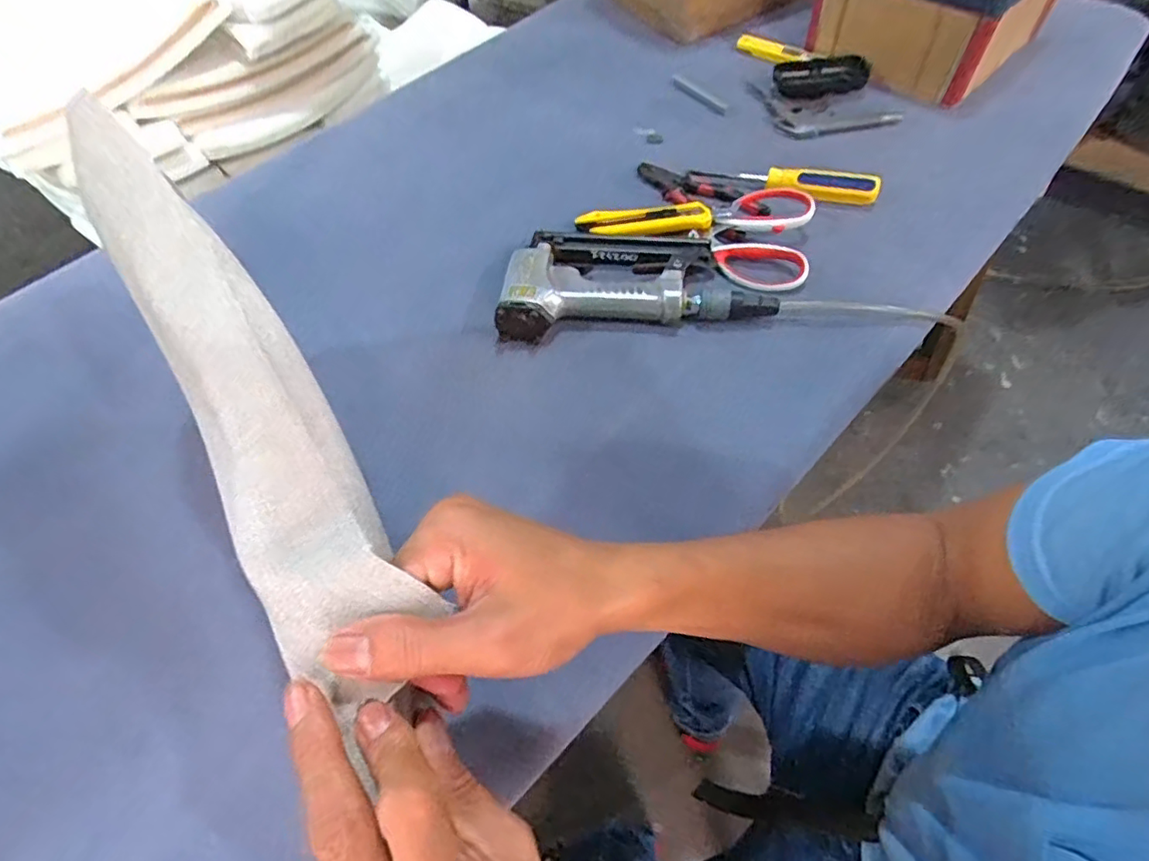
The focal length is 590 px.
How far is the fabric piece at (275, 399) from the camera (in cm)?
28.3
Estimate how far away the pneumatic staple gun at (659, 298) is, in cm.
57.3
